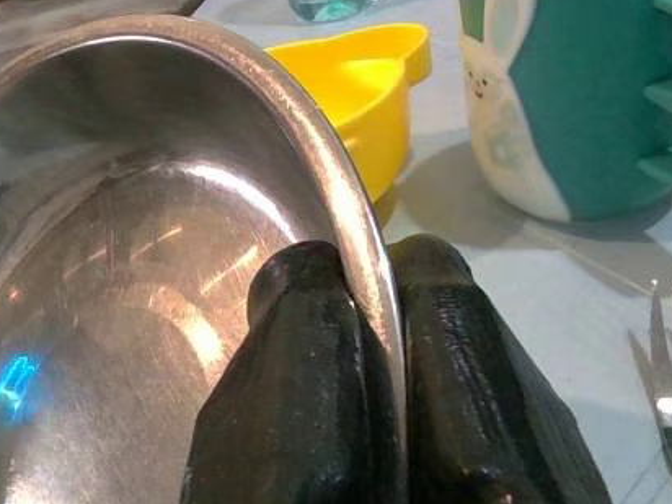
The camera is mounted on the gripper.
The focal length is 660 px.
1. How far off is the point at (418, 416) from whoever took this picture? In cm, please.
Roughly 6.6 centimetres from the viewpoint.
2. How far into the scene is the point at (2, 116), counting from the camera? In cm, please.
I'd say 15.1 centimetres.
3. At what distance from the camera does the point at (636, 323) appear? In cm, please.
Somewhere near 18.3 centimetres.
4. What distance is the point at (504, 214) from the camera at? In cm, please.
Its depth is about 23.4 centimetres.
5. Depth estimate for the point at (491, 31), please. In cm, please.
Roughly 19.5 centimetres from the viewpoint.
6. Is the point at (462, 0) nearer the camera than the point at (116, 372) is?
no
